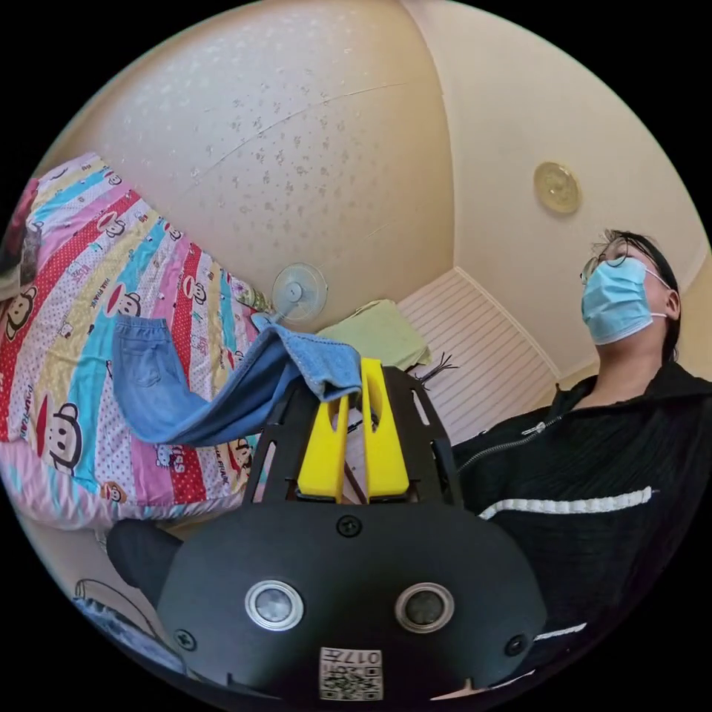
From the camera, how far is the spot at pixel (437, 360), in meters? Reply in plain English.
That's 2.19 m.
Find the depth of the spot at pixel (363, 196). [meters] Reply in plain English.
1.32 m or so.
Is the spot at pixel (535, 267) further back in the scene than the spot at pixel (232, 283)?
yes
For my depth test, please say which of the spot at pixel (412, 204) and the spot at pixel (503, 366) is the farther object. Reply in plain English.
The spot at pixel (503, 366), by depth.
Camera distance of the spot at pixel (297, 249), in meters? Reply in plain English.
About 1.44 m from the camera.
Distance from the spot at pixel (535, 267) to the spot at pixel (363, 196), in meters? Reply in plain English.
Best guess: 1.63 m.
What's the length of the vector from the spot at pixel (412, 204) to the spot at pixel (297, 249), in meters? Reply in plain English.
Estimated: 1.12 m.
